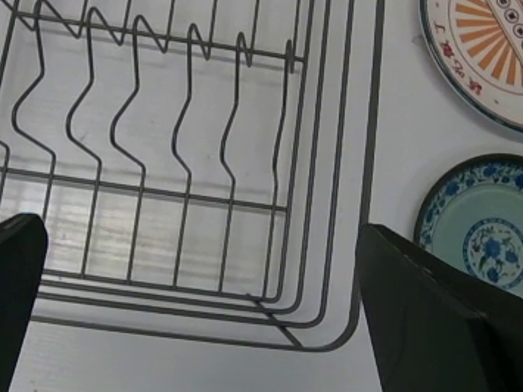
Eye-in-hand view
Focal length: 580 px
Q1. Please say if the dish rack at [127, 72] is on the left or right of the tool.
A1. Left.

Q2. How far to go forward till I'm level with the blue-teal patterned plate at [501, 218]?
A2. 16.6 centimeters.

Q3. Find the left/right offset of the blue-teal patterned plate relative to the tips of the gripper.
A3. Right: 21.7 centimeters.

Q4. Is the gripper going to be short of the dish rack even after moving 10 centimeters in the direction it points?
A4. Yep.

